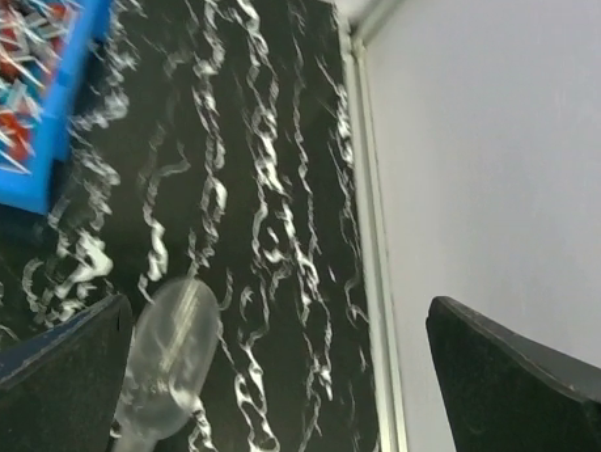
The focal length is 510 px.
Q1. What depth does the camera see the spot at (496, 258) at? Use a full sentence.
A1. Seen from the camera, the spot at (496, 258) lies at a depth of 42.5 centimeters.

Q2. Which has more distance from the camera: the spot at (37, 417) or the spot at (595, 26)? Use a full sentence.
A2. Comparing the spot at (595, 26) with the spot at (37, 417), the object at greater depth is the spot at (595, 26).

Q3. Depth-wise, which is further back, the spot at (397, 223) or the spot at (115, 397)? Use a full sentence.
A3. In terms of distance to the camera, between the spot at (397, 223) and the spot at (115, 397) the larger belongs to the spot at (397, 223).

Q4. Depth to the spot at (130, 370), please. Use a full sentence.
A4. The camera is separated from the spot at (130, 370) by 40.0 centimeters.

